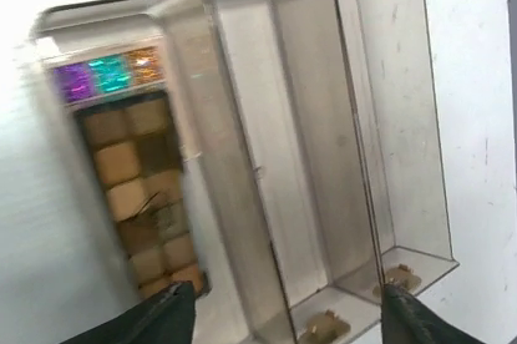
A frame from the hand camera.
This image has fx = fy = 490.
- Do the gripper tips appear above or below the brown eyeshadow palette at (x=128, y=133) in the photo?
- Below.
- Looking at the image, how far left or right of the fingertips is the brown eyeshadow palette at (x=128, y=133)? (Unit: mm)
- Left 86 millimeters.
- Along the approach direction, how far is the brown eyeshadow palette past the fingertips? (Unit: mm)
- 119 millimeters.
